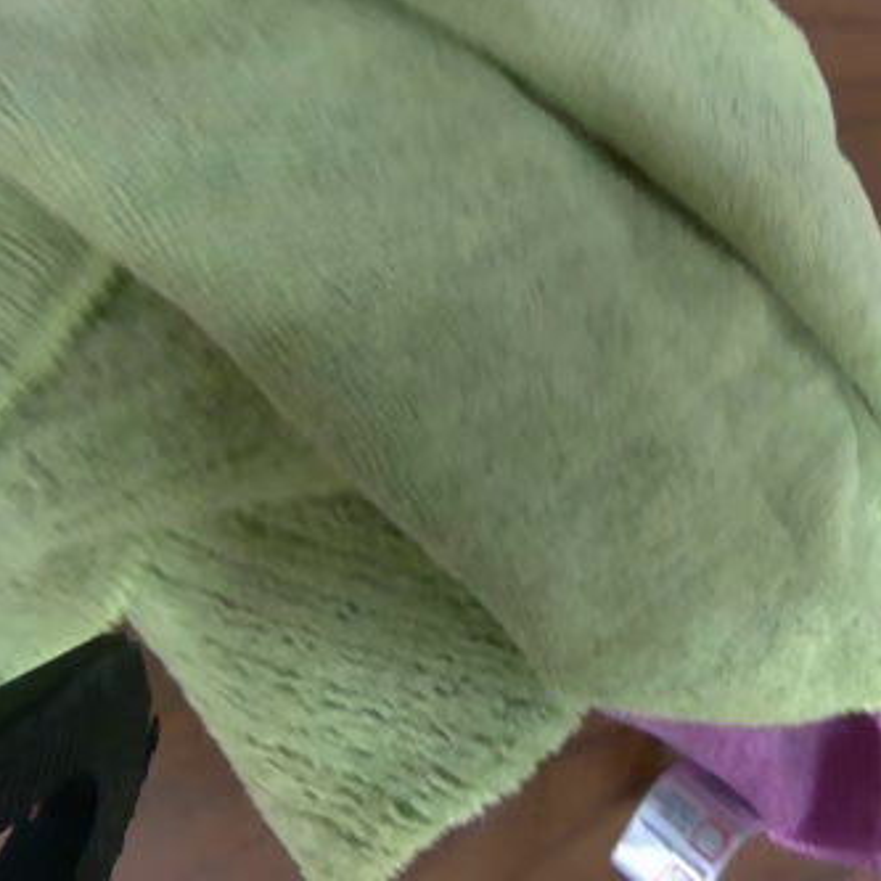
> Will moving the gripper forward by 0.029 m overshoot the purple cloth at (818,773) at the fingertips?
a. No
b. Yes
a
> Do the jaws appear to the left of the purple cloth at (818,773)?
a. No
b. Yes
b
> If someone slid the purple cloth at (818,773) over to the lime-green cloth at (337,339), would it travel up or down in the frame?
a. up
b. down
a
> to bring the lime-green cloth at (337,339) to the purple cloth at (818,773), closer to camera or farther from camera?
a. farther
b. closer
a
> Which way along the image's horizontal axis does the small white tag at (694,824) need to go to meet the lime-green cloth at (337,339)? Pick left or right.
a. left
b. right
a
